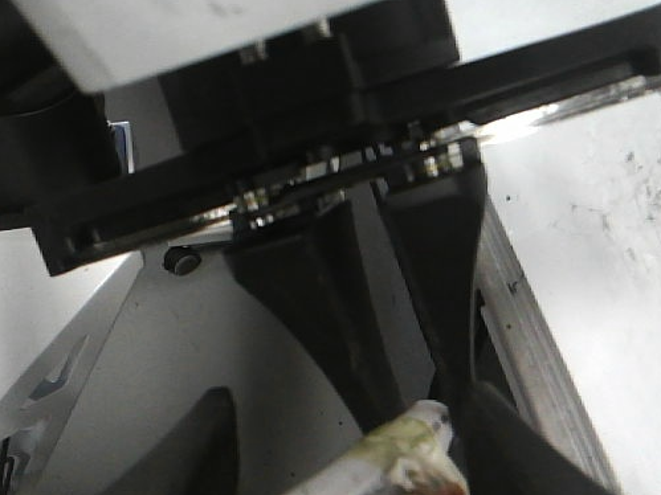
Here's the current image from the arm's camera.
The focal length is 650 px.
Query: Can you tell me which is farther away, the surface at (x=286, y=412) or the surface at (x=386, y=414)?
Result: The surface at (x=286, y=412).
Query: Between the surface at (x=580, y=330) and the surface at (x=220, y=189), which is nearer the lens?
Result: The surface at (x=220, y=189).
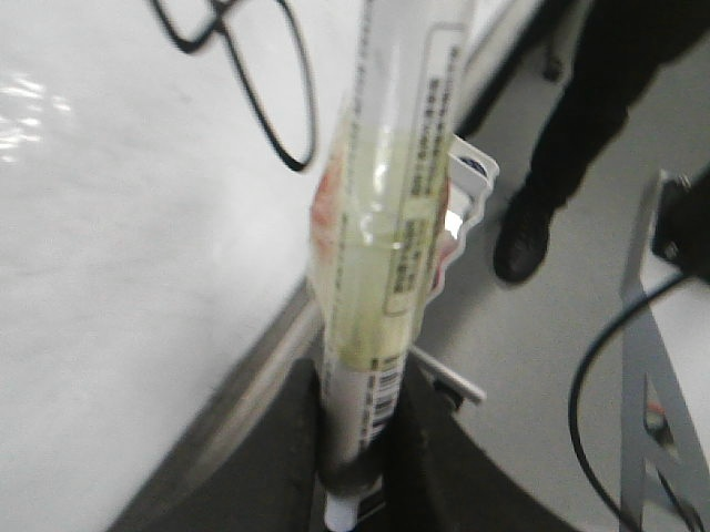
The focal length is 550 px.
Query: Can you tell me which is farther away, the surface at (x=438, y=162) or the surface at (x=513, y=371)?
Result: The surface at (x=513, y=371).
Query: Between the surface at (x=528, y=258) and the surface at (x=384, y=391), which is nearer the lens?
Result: The surface at (x=384, y=391).
